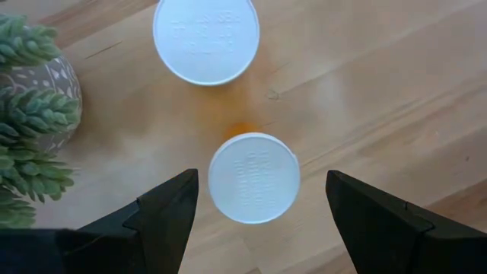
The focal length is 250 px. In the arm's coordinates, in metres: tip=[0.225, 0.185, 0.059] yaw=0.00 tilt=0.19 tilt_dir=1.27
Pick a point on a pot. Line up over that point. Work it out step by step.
Pot: at (67, 79)
Going straight down, the gripper lands at: (266, 177)
Gap right in the image ~ -0.107 m
Gap up in the image ~ 0.047 m
Image right, in the arm's axes = (cos(yaw), sin(yaw)) = (cos(0.00), sin(0.00)) = (1.000, 0.000)
Image up, in the arm's axes = (-sin(yaw), cos(yaw)) = (0.000, 1.000)
Move = gap right * image right + gap up * image up = -0.107 * (1.000, 0.000) + 0.047 * (0.000, 1.000) = (-0.107, 0.047) m
New position = tip + move = (0.225, 0.185) + (-0.107, 0.047) = (0.118, 0.232) m
Length of the move = sqrt((-0.107)**2 + 0.047**2) = 0.117 m
Lined up before the move (within 0.02 m)? 0.117 >= 0.02, so no
